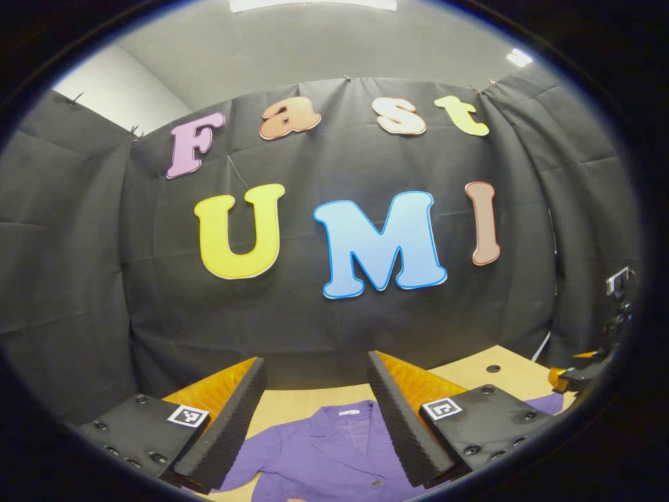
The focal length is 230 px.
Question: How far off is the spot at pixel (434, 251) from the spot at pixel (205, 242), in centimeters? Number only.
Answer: 84.6

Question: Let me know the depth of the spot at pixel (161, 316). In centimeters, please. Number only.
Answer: 71.9

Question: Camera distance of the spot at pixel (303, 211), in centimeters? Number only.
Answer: 76.3

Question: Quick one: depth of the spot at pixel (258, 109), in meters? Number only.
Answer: 0.849

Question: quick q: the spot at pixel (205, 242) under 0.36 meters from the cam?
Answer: No.

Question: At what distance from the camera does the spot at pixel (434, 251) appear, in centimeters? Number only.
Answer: 70.2

